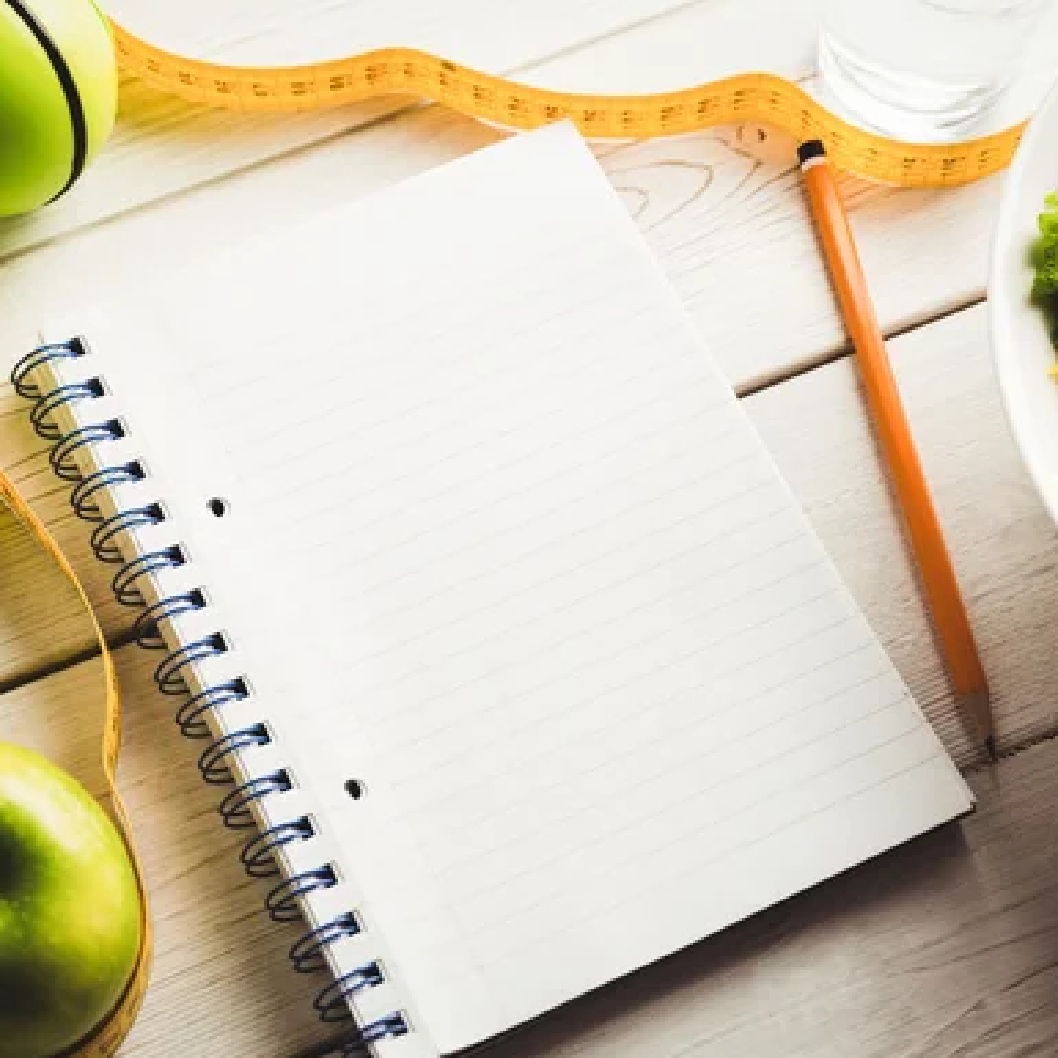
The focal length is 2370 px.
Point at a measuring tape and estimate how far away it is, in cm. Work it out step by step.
Position in the image: (564, 105)
Edge pixels: (119, 56), (1009, 155)
Span in the image = √((1009 − 119)² + (155 − 56)²) = 895 px
Physical span ≈ 24.4 cm
Distance = focal length × physical span / span in the image = 2370 × 24.4 / 895 = 64.6 cm
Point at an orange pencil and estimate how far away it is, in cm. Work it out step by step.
Position in the image: (897, 443)
Edge pixels: (809, 141), (990, 751)
Span in the image = √((990 − 809)² + (751 − 141)²) = 636 px
Physical span ≈ 16.4 cm
Distance = focal length × physical span / span in the image = 2370 × 16.4 / 636 = 61.1 cm
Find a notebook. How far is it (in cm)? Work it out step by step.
Position in the image: (479, 597)
Edge pixels: (232, 259), (718, 927)
Span in the image = √((718 − 232)² + (927 − 259)²) = 826 px
Physical span ≈ 20.6 cm
Distance = focal length × physical span / span in the image = 2370 × 20.6 / 826 = 59.1 cm
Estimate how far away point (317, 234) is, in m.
0.62
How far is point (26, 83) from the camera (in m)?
0.59
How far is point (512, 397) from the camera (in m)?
0.61
